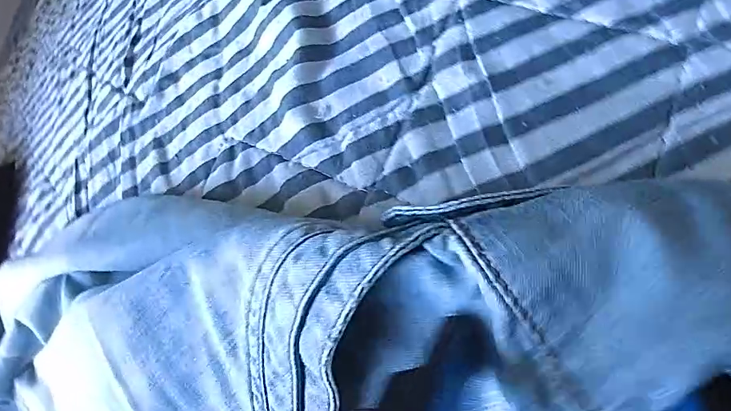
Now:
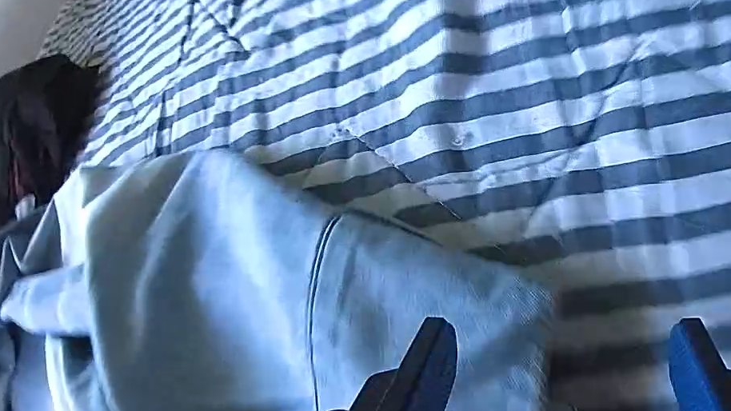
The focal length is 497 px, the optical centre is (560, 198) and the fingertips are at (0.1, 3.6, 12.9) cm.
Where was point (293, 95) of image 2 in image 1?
[184, 124]
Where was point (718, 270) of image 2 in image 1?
[554, 154]
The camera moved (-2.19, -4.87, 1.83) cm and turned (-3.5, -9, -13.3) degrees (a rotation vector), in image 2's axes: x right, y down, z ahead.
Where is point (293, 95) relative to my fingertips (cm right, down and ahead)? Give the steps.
Match in image 1: (184, 124)
Lens distortion: too large to triangulate
Depth by eye: about 23.4 cm
Right of the camera: about -14.3 cm
Down from the camera: about -5.5 cm
Offset = (right, down, depth) - fingertips = (-14.3, -5.5, 23.4) - (0.1, 3.6, 12.9) = (-14.4, -9.1, 10.5) cm
If I closed now, would that point be between the fingertips? no
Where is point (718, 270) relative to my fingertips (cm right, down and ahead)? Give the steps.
Match in image 1: (554, 154)
Lens distortion: small
With the camera's turn undone = (554, 154) rotated by (3.5, 9, 13.3) degrees = (646, 132)
Disparity in y = 132 - 270 = -138 px
Pixels from centre = 132 - 198 = -66 px
Depth = (focal length * move down - pixels from centre * move ahead) / disparity = (497 * (-4.87) - (-66) * 1.83) / (-138) = (-2420.39 - (-120.78)) / (-138) = -2299.61 / (-138) = 16.7 cm
Right of the camera: about 5.6 cm
Down from the camera: about 2.5 cm
Offset = (right, down, depth) - fingertips = (5.6, 2.5, 16.7) - (0.1, 3.6, 12.9) = (5.5, -1.1, 3.8) cm
If I closed now, would that point be between the fingertips? no
